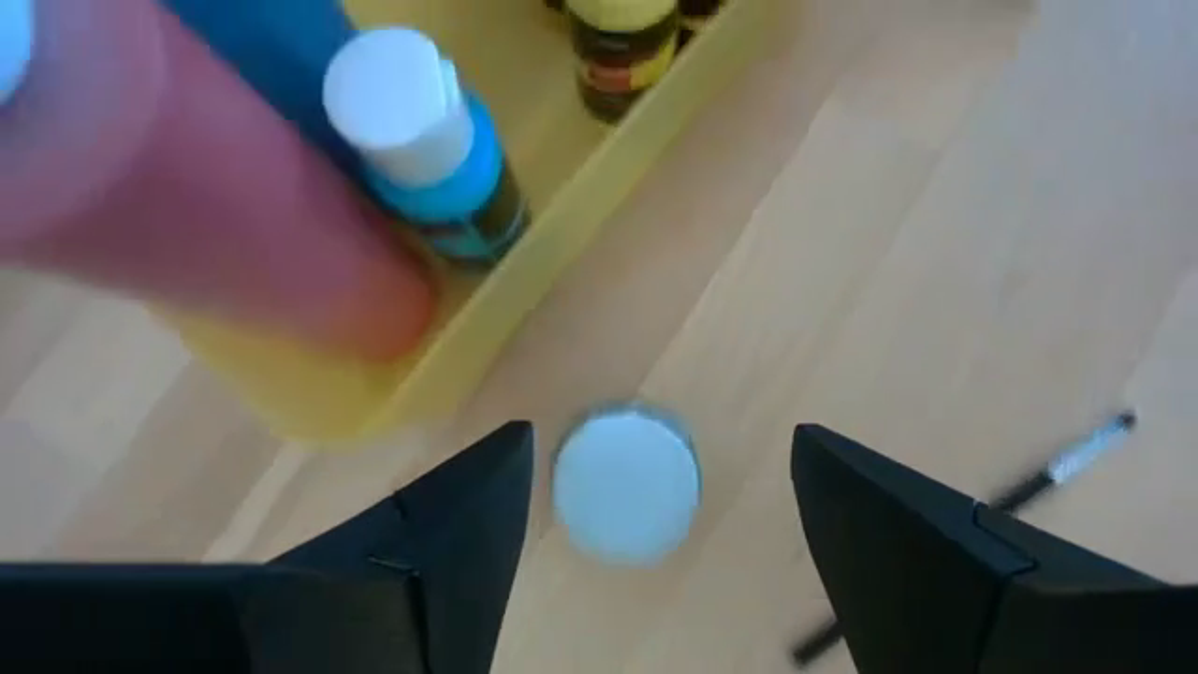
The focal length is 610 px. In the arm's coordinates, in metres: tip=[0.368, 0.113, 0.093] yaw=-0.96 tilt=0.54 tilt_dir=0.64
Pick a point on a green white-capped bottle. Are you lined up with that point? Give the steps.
Green white-capped bottle: at (628, 485)
Where the gripper would land: (660, 448)
Gap right in the picture ~ -0.006 m
Gap up in the picture ~ -0.007 m
Picture right, in the arm's axes = (cos(yaw), sin(yaw)) = (cos(-0.96), sin(-0.96)) = (0.574, -0.819)
Picture up, in the arm's axes = (-sin(yaw), cos(yaw)) = (0.819, 0.574)
Move = gap right * picture right + gap up * picture up = -0.006 * (0.574, -0.819) + (-0.007) * (0.819, 0.574) = (-0.009, 0.001) m
New position = tip + move = (0.368, 0.113) + (-0.009, 0.001) = (0.359, 0.114) m
Distance to move = sqrt((-0.009)**2 + 0.001**2) = 0.009 m
Lined up (within 0.02 m)? 0.009 < 0.02, so yes
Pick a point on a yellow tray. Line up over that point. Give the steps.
Yellow tray: at (560, 206)
Where the gripper would land: (660, 448)
Gap right in the picture ~ -0.022 m
Gap up in the picture ~ 0.062 m
Picture right, in the arm's axes = (cos(yaw), sin(yaw)) = (cos(-0.96), sin(-0.96)) = (0.574, -0.819)
Picture up, in the arm's axes = (-sin(yaw), cos(yaw)) = (0.819, 0.574)
Move = gap right * picture right + gap up * picture up = -0.022 * (0.574, -0.819) + 0.062 * (0.819, 0.574) = (0.038, 0.054) m
New position = tip + move = (0.368, 0.113) + (0.038, 0.054) = (0.406, 0.167) m
Distance to move = sqrt(0.038**2 + 0.054**2) = 0.066 m
Lined up before the move (within 0.02 m)? 0.066 >= 0.02, so no
